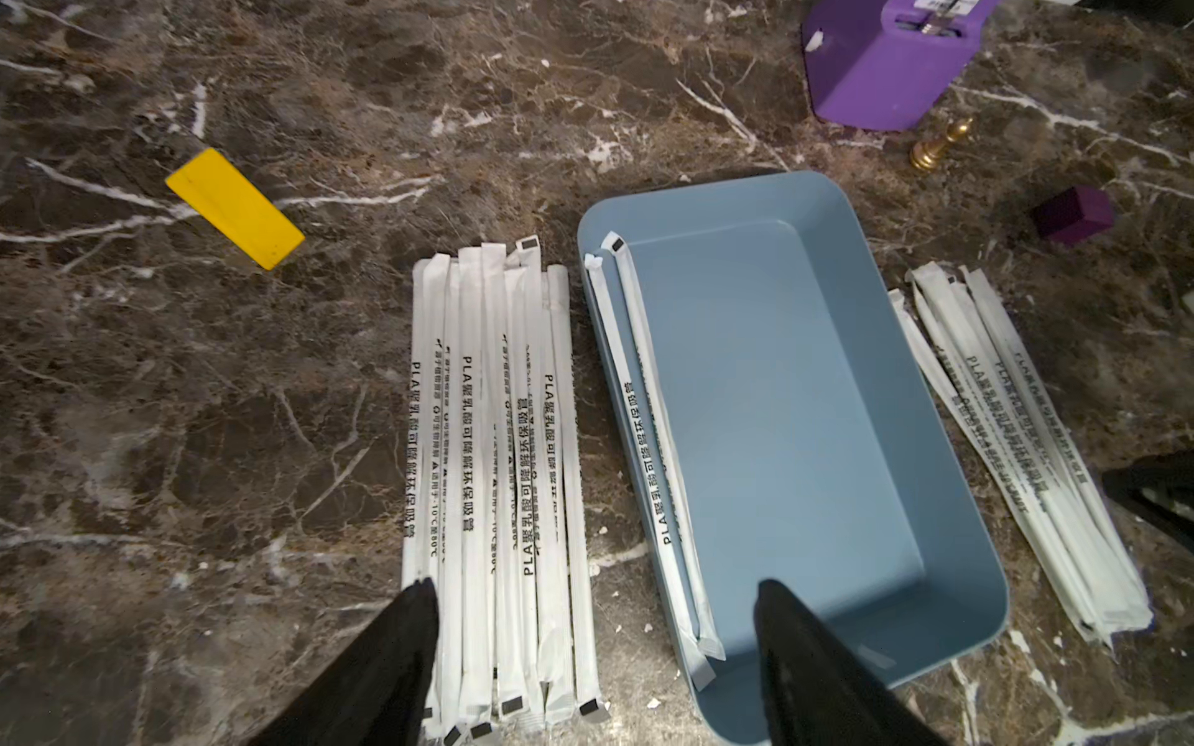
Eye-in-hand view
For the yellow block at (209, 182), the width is 29mm.
